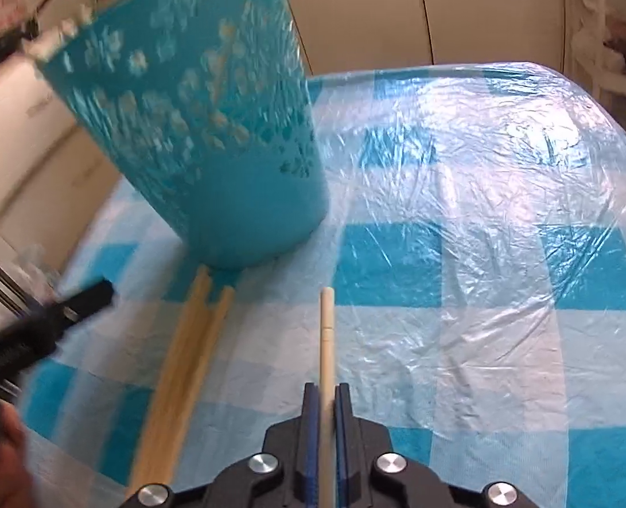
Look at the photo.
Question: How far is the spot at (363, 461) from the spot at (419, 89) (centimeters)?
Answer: Approx. 31.8 centimeters

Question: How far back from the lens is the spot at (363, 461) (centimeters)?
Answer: Approx. 7.2 centimeters

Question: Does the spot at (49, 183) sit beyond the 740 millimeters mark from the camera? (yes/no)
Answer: Yes

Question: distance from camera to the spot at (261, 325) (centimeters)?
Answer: Approx. 17.5 centimeters

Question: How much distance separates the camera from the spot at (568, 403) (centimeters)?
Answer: Approx. 10.3 centimeters

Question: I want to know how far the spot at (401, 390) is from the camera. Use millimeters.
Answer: Approx. 132 millimeters

